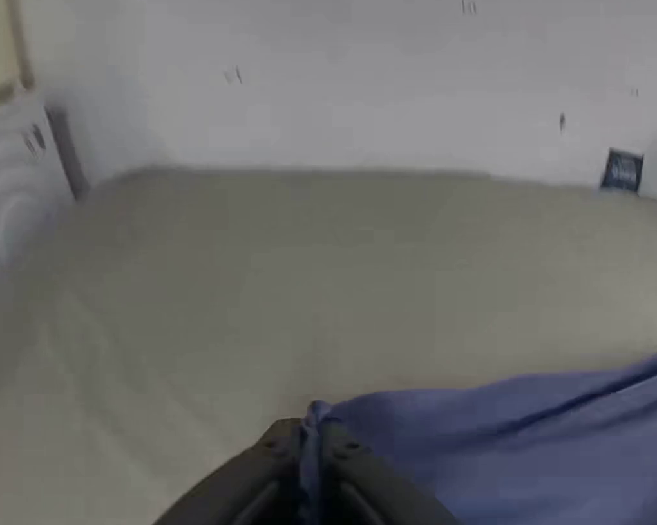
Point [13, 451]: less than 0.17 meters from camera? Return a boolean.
False
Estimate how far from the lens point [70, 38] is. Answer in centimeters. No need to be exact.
82 centimeters.
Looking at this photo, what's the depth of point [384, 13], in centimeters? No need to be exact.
81 centimeters.
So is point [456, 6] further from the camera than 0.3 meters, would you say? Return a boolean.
True
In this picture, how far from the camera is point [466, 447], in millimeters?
370 millimeters.
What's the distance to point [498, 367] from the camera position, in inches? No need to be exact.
18 inches.
